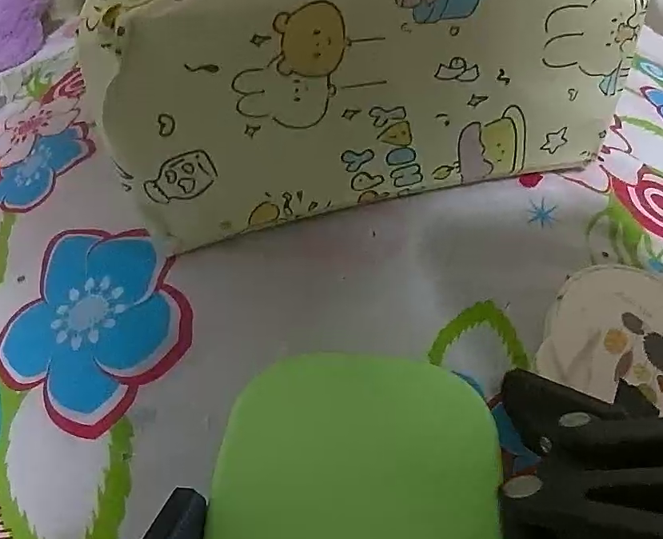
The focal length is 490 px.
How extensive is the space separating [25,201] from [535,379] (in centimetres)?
24.7

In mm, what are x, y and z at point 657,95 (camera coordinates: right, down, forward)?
(226, -137, 281)

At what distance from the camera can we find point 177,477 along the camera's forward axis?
0.133 m

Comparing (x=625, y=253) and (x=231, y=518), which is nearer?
(x=231, y=518)

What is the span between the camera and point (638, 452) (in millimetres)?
76

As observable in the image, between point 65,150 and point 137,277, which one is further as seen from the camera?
point 65,150

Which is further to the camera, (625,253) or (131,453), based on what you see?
(625,253)

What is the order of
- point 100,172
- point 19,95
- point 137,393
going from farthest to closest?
point 19,95, point 100,172, point 137,393

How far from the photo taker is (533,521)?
0.071 m

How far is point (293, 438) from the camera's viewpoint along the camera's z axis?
4.70 inches

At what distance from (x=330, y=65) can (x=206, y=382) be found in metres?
0.106

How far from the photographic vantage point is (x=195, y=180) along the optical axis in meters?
0.157

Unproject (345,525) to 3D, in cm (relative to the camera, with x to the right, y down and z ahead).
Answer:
(0.3, 5.9, 10.3)

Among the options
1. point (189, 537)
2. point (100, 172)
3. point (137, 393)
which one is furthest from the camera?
point (100, 172)

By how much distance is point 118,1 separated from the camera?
0.499ft

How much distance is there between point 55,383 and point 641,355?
20.4 cm

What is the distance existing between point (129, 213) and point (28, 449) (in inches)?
4.33

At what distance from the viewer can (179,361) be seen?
6.24 inches

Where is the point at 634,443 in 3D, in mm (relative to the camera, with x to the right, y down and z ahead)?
(59, 31, 77)

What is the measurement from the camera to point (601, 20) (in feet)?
0.479

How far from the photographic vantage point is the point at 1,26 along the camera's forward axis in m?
0.328

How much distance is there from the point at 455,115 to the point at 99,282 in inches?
5.88

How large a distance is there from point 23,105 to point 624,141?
1.287 feet
